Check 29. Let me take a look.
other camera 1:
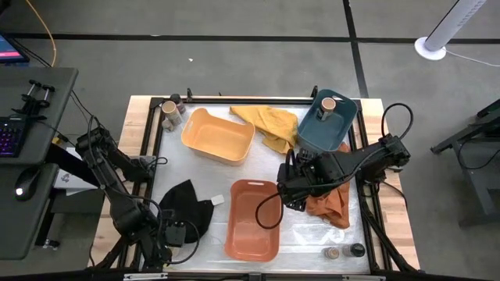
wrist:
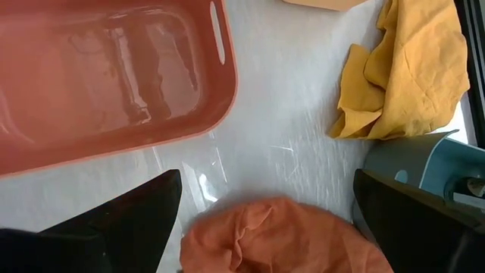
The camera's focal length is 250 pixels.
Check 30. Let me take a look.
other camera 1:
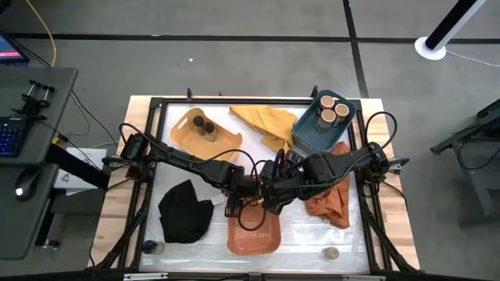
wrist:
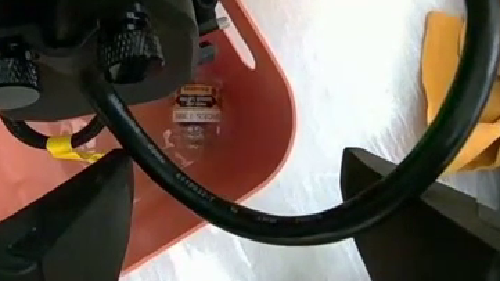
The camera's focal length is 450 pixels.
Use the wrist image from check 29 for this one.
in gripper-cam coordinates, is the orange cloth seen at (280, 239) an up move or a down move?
Down, in the image.

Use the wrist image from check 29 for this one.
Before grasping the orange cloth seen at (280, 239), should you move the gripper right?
Yep.

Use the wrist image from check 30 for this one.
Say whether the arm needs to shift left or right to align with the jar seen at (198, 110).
It's left for the jar seen at (198, 110).

